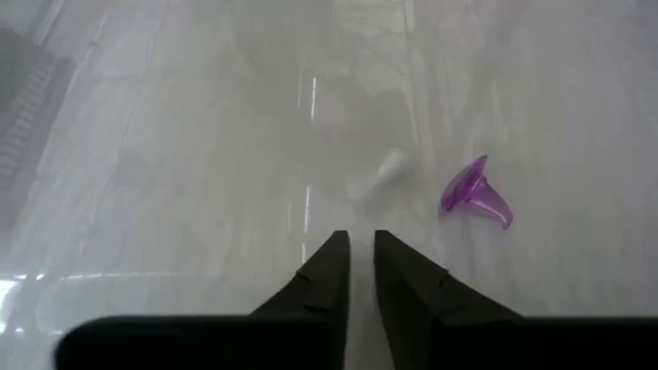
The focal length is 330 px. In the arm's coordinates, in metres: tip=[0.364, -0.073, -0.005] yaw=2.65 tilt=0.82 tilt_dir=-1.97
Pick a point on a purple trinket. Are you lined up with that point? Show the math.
Purple trinket: pixel (476, 193)
Going straight down, the gripper lands at: (362, 246)
Offset right in the picture ≈ 0.038 m
Offset up in the picture ≈ 0.016 m
Picture right, in the arm's axes = (cos(yaw), sin(yaw)) = (cos(2.65), sin(2.65)) = (-0.882, 0.472)
Picture up, in the arm's axes = (-sin(yaw), cos(yaw)) = (-0.472, -0.882)
Move = offset right × picture right + offset up × picture up = 0.038 × (-0.882, 0.472) + 0.016 × (-0.472, -0.882) = (-0.041, 0.004) m
Target = tip + move = (0.364, -0.073) + (-0.041, 0.004) = (0.323, -0.069) m
Length of the move = √((-0.041)² + 0.004²) = 0.041 m
Lined up (within 0.02 m)? 0.041 ≥ 0.02, so no
